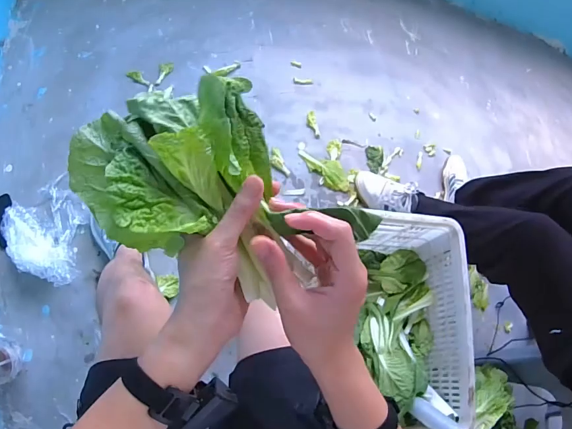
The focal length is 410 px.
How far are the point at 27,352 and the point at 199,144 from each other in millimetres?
845

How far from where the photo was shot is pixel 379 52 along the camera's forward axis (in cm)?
150.8

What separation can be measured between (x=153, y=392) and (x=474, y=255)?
0.918 m

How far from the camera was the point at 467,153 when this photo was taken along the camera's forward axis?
1.452m

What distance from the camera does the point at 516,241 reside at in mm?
886

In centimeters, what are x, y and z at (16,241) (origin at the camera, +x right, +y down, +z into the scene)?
(-66.4, 5.5, 84.1)

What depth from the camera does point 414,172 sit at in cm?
134.2

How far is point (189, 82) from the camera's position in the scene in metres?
1.221

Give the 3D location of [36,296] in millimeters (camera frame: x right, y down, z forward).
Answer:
(-636, 200, 882)

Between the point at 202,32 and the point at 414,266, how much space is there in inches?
40.41

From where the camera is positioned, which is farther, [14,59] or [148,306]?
[14,59]

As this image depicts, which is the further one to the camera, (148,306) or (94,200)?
(148,306)

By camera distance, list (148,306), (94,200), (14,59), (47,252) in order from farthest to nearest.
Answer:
1. (14,59)
2. (47,252)
3. (148,306)
4. (94,200)

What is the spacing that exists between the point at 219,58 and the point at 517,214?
3.333 feet

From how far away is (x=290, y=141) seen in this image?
124.3 cm

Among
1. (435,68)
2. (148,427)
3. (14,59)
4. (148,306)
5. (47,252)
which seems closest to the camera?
(148,427)

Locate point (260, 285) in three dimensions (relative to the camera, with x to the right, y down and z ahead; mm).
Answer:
(-22, 62, 353)

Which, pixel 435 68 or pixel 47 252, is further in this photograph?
pixel 435 68

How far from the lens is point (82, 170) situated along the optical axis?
33.6 centimetres

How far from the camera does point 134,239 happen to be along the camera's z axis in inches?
13.36

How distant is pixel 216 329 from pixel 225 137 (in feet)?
0.518

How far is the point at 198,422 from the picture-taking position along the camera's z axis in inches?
13.40

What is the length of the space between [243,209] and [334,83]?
117.3cm
